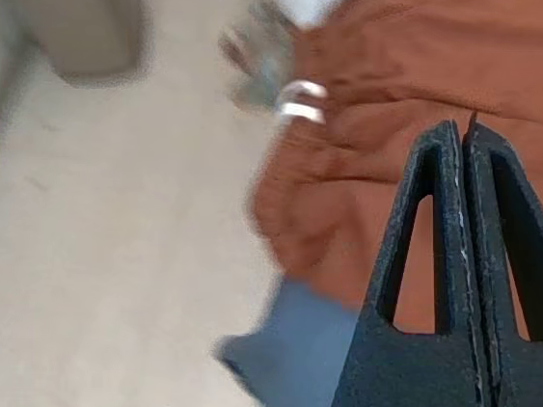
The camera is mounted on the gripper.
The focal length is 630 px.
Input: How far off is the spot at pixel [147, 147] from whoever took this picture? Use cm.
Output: approx. 125.9 centimetres
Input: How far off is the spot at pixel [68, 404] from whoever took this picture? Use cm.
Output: approx. 109.0 centimetres
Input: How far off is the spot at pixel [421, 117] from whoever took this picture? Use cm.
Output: approx. 51.6 centimetres
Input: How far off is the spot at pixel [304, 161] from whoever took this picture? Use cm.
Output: approx. 53.8 centimetres
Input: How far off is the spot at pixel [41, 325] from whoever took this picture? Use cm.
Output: approx. 115.3 centimetres
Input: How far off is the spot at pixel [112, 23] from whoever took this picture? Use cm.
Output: approx. 118.8 centimetres
